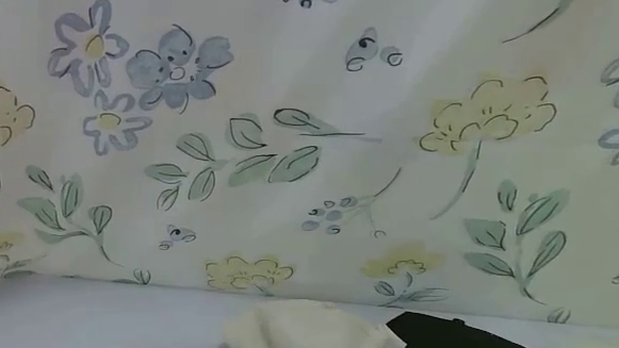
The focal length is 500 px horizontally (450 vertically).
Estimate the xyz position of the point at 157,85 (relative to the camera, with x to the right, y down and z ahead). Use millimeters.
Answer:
(-169, -111, 552)

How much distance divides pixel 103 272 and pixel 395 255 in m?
0.452

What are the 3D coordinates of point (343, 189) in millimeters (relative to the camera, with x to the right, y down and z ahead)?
(41, 22, 645)

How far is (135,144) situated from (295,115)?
196mm

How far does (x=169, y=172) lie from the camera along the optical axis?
2.122 ft

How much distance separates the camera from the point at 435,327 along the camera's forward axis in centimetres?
63.6

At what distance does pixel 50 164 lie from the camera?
619mm

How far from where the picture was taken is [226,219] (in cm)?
67.0

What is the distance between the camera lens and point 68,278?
765mm

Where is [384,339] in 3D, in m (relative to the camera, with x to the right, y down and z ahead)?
(0.086, 0.212, 0.579)

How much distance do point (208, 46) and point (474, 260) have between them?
471 mm

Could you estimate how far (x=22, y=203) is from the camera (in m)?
0.629

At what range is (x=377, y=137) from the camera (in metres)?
0.613

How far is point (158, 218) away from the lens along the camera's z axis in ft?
2.217

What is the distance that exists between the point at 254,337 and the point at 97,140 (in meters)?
0.335

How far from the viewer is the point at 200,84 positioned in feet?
1.884

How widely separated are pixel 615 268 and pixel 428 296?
0.764ft

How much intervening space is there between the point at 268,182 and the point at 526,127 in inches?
11.67
